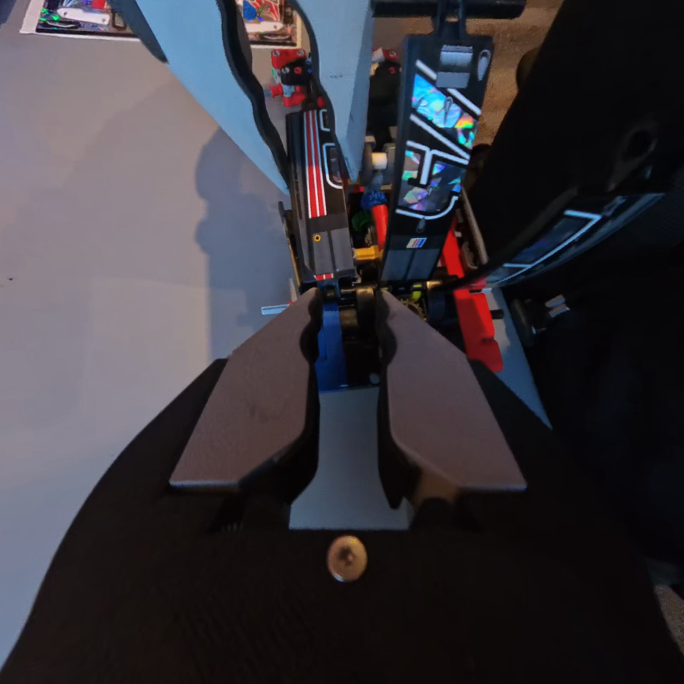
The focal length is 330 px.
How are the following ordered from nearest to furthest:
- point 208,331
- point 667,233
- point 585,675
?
1. point 585,675
2. point 667,233
3. point 208,331

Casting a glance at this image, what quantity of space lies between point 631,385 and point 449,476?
0.151 metres

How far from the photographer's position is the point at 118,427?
7.15 inches

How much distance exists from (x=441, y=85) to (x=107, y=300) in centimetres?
20.2

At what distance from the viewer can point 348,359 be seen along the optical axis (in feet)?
0.484

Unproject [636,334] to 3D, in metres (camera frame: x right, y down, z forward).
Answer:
(0.142, -0.005, 0.158)

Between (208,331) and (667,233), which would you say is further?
(208,331)

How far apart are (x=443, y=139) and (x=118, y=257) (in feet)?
0.646

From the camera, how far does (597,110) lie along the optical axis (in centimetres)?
14.5

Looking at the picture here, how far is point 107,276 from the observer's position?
20.0cm

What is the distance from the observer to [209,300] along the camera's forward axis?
20.1cm

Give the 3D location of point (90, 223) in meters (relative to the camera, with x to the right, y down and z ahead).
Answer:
(-0.155, -0.074, 0.207)

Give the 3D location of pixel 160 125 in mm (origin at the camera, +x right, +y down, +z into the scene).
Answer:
(-126, -151, 227)

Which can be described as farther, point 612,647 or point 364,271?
point 364,271

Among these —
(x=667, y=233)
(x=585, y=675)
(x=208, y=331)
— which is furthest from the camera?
(x=208, y=331)

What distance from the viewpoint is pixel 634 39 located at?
0.411ft

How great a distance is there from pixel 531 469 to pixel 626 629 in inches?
0.95

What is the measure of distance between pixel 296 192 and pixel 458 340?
0.326ft

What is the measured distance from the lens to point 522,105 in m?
0.193

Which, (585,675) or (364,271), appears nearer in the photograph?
(585,675)

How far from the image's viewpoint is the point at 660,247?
14.5 centimetres

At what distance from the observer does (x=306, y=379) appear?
0.088 meters

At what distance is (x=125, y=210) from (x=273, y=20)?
19.7 centimetres
